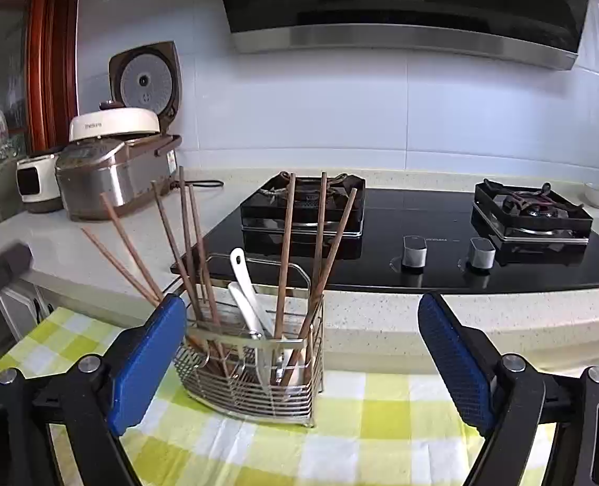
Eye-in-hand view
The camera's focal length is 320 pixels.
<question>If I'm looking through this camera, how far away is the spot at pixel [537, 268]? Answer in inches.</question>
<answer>15.7 in</answer>
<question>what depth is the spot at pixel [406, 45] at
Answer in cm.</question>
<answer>63.9 cm</answer>
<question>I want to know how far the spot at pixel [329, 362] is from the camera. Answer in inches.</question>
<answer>15.3 in</answer>
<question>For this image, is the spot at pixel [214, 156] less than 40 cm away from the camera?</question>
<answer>No</answer>
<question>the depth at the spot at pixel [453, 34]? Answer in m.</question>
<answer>0.567 m</answer>
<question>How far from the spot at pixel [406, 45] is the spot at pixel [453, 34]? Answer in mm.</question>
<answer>120 mm</answer>
